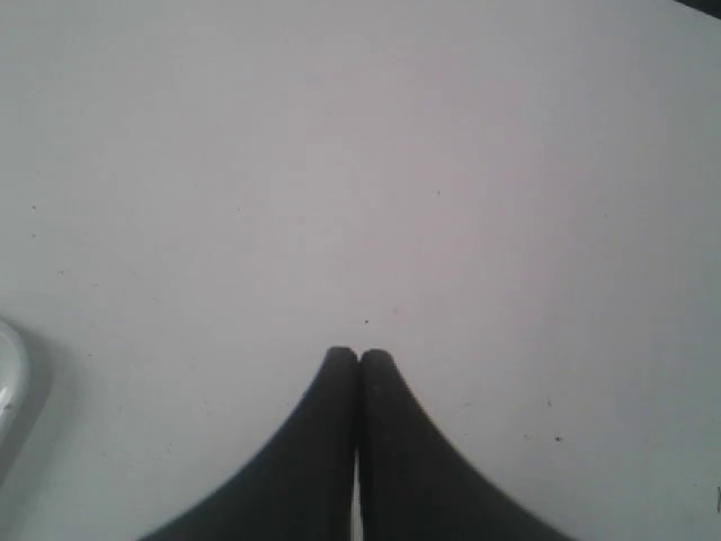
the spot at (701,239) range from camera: 380 mm
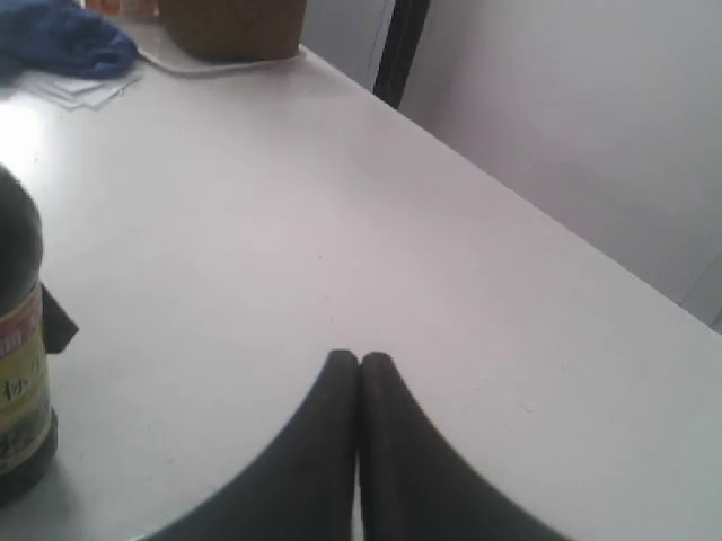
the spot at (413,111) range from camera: 1476 mm
